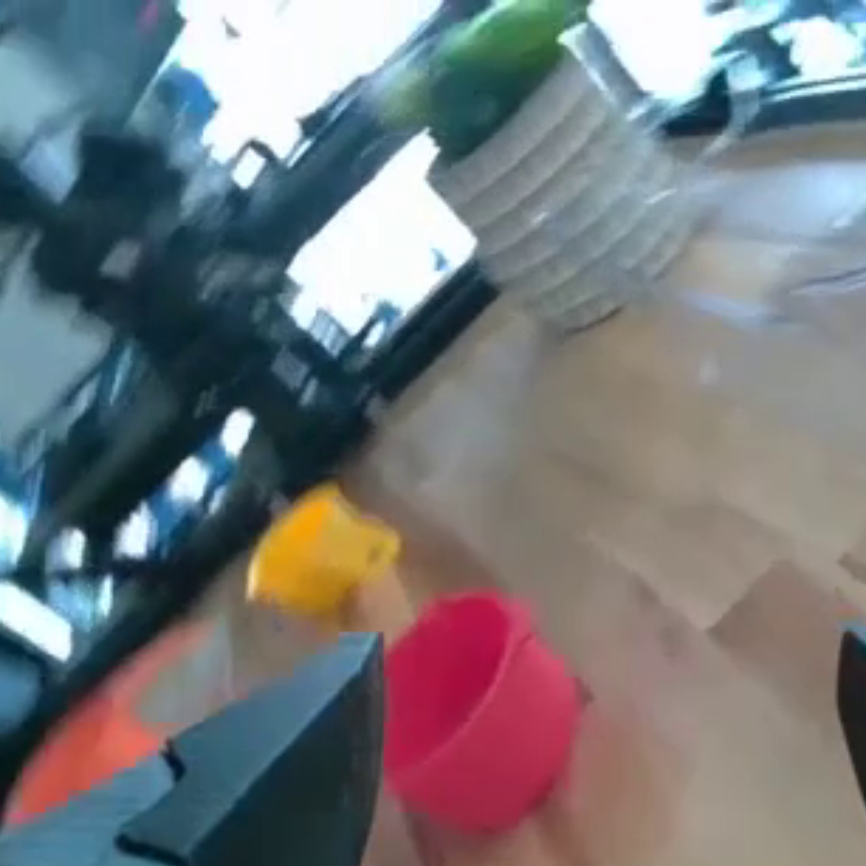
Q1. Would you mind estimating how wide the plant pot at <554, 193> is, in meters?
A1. It measures about 0.123 m.

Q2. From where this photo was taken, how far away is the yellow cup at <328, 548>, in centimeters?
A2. About 49.4 cm.

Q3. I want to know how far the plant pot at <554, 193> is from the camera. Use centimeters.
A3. That's 50.8 cm.

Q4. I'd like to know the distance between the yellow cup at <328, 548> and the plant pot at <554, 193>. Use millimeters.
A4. roughly 232 mm

